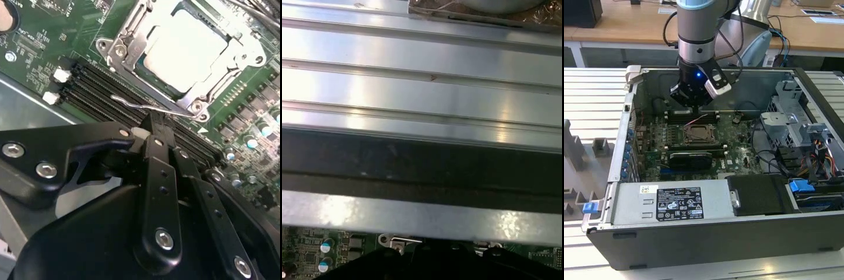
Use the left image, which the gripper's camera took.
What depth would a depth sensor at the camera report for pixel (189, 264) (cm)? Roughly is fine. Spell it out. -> seven centimetres
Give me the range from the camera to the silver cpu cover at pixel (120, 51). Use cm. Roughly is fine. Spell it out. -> sixteen centimetres
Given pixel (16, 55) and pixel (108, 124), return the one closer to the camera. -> pixel (108, 124)
